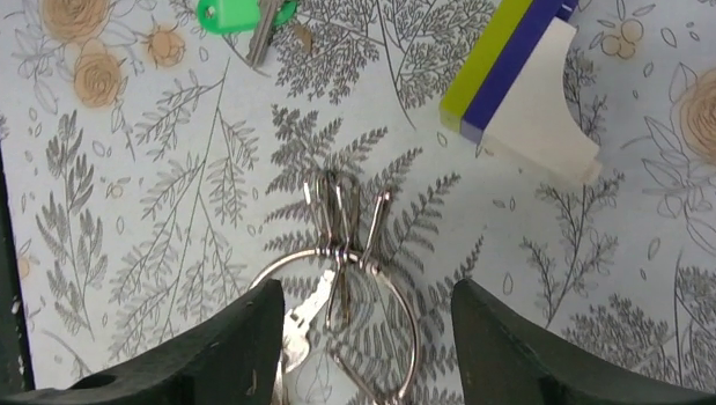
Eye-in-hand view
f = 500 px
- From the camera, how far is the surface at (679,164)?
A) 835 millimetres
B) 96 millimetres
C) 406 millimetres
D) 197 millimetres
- D)
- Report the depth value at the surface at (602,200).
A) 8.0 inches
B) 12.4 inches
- A)
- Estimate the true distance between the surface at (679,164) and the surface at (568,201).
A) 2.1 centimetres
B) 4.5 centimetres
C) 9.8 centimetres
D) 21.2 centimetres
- B)
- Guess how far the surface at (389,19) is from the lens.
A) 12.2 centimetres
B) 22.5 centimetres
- B)
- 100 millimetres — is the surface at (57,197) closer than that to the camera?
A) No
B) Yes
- A)
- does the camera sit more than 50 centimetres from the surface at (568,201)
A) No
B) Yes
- A)
